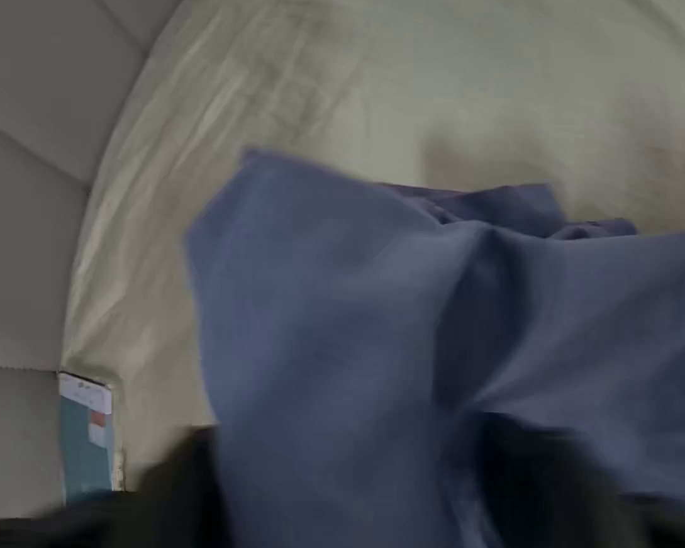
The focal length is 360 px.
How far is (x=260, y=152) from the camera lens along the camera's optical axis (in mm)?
208

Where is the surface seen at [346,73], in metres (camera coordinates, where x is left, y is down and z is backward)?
(0.000, -0.130, -0.209)

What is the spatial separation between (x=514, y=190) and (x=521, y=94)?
0.07 metres

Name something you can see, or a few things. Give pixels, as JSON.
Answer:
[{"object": "shirt", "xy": [421, 332]}]

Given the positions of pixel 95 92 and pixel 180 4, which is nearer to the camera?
pixel 95 92

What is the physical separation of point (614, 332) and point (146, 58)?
447mm

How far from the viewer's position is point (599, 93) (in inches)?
6.28

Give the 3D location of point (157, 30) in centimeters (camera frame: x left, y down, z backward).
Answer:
(21.2, -26.5, -30.3)

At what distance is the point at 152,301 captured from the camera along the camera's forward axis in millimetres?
211

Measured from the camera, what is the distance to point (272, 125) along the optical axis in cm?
21.4

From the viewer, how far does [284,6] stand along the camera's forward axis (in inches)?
9.75

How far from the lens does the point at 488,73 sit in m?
0.18

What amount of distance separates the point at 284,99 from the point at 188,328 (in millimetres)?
157

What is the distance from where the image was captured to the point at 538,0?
18.4 cm

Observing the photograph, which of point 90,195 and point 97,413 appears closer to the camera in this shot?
point 97,413

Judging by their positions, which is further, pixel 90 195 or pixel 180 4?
pixel 180 4

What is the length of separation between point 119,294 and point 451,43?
0.28m

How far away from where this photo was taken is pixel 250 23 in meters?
0.25
